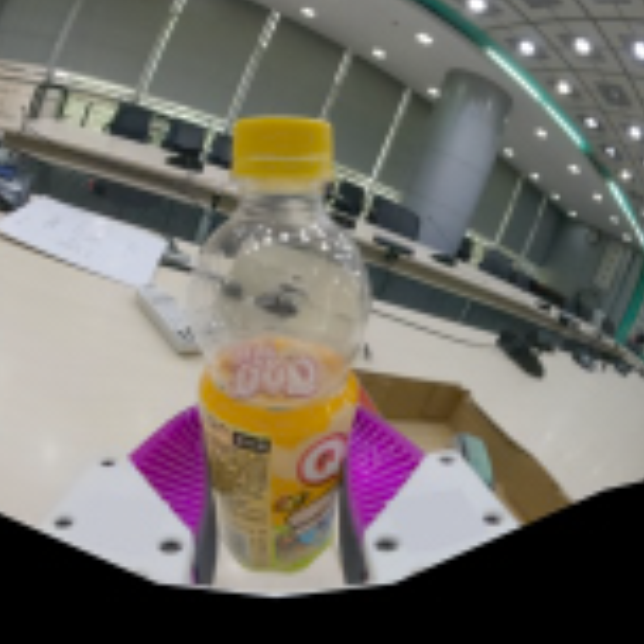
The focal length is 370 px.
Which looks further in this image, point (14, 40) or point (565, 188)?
point (565, 188)

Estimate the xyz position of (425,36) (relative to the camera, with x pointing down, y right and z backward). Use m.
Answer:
(-3.181, 1.340, -3.195)

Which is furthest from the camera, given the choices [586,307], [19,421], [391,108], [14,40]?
[586,307]

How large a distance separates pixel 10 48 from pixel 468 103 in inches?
245.72

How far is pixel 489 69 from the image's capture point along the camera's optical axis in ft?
10.927

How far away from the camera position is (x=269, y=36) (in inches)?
162.72

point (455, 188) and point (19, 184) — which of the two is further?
point (455, 188)

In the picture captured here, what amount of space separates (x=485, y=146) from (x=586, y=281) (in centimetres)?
684.2

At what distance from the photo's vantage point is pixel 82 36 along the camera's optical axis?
2.932m

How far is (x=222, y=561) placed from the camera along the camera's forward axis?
0.217m

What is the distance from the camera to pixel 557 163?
5.330 meters

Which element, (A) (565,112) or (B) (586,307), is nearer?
(A) (565,112)

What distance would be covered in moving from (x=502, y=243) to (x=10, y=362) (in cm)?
970.5

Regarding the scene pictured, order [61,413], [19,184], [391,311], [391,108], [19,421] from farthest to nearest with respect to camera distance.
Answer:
[391,108], [391,311], [19,184], [61,413], [19,421]

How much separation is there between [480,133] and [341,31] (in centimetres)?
244.4

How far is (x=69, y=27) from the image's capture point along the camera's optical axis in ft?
9.053

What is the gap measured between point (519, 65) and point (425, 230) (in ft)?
7.850

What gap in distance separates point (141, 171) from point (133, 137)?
3019 millimetres

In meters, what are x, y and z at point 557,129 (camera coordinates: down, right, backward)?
(-2.486, 3.477, -3.900)

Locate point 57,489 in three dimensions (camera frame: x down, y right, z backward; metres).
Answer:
(0.133, -0.182, -0.195)

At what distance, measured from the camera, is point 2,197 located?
46.8 cm

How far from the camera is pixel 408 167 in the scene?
21.060ft

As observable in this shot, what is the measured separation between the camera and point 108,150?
4.835 feet
